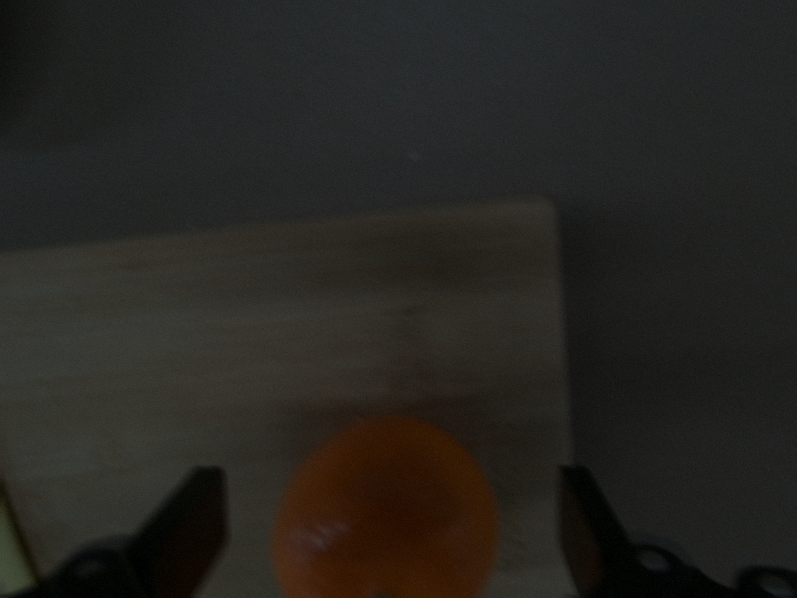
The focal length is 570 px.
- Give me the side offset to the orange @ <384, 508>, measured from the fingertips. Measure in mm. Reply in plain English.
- Maybe 2 millimeters left.
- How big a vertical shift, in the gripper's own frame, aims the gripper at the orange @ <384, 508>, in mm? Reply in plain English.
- 6 millimeters down in the tool frame.
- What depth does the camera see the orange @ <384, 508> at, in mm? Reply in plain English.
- I'd estimate 160 millimeters.
